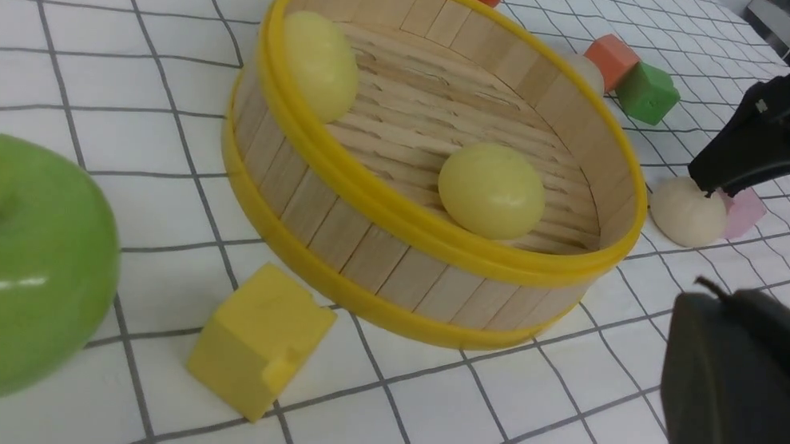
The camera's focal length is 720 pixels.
Can I get the width of the basket at 465,83 in cm? Answer: around 18.4 centimetres
Between the basket at 465,83 and the green apple, what's closest to the camera? Answer: the green apple
